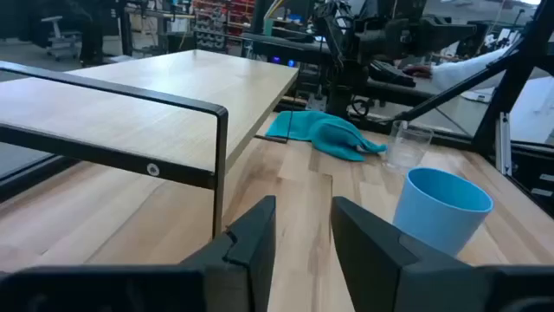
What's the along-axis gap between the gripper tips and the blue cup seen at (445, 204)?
12.2 centimetres
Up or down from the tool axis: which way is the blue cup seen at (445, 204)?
down
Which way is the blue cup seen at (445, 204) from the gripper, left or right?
right
